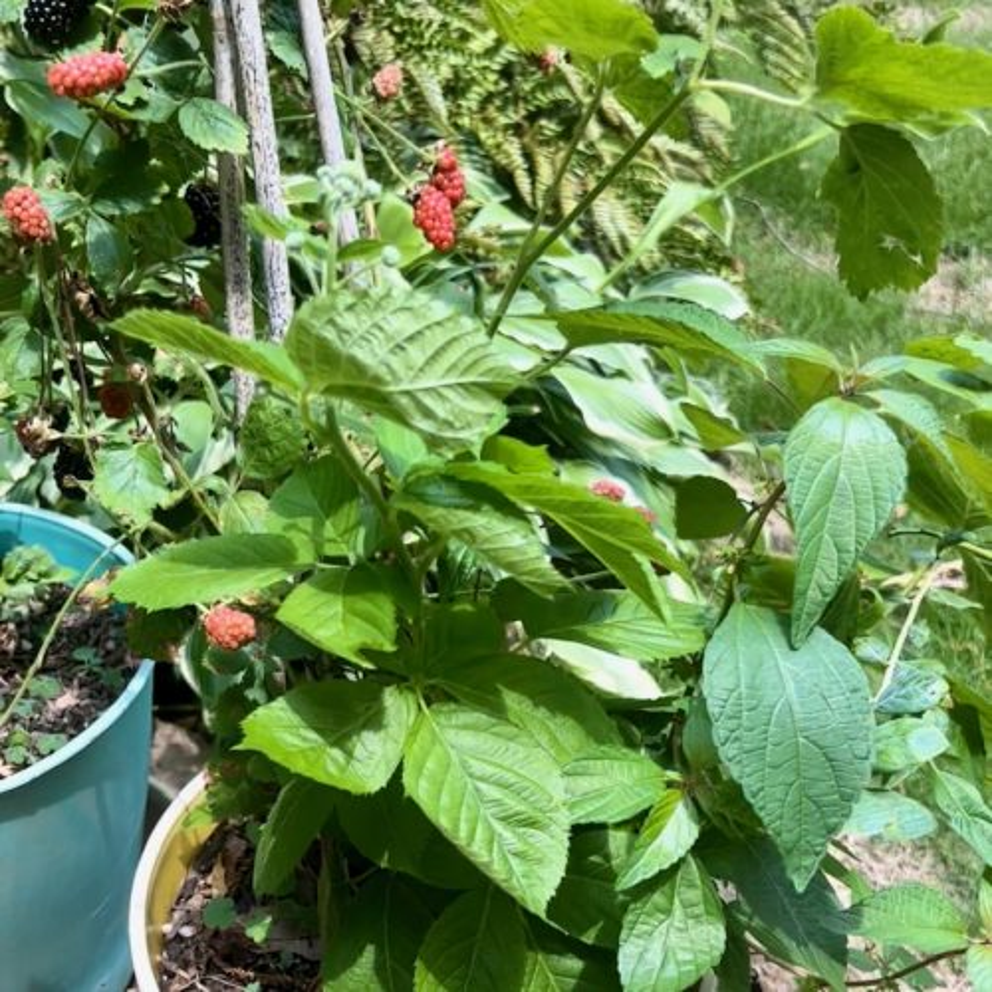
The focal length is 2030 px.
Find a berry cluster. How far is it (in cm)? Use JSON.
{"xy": [441, 201], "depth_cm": 64.4}
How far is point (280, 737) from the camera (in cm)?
57.4
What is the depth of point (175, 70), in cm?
74.5
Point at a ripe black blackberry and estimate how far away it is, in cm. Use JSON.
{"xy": [203, 215], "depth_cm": 75.2}
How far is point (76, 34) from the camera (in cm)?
71.6
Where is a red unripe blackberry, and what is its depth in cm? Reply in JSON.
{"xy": [88, 74], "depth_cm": 64.5}
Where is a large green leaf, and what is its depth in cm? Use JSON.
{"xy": [790, 729], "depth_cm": 56.7}
